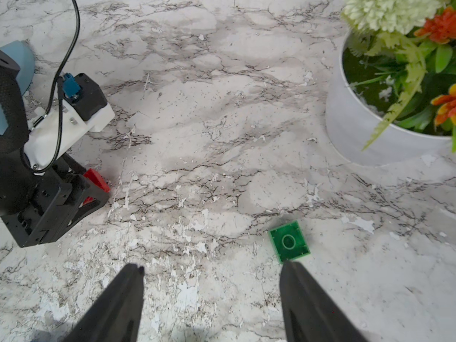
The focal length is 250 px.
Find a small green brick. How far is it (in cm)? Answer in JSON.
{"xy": [285, 236], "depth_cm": 26.0}
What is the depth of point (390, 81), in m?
0.203
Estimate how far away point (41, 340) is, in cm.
27.3
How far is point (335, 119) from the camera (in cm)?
26.3
